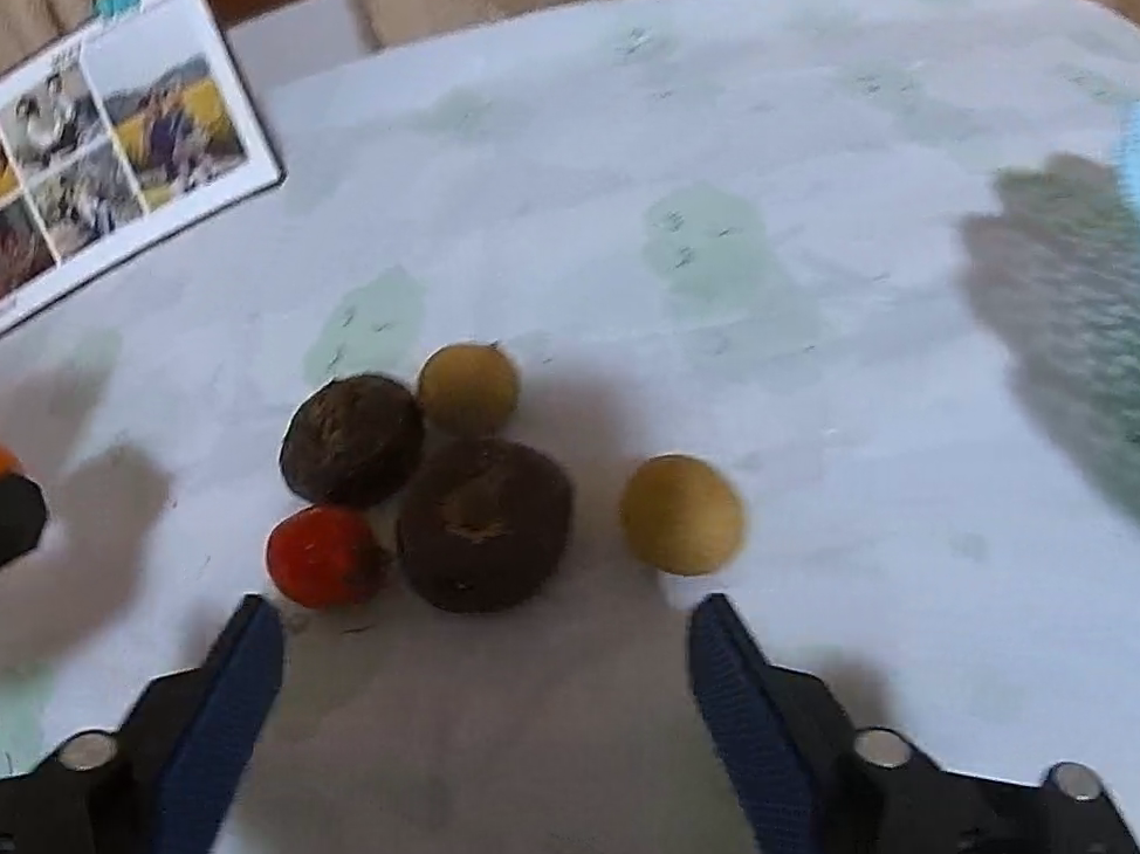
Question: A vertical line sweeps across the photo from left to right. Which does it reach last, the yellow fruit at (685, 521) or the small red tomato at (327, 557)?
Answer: the yellow fruit

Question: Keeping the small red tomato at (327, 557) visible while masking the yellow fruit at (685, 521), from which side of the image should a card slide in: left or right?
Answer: right

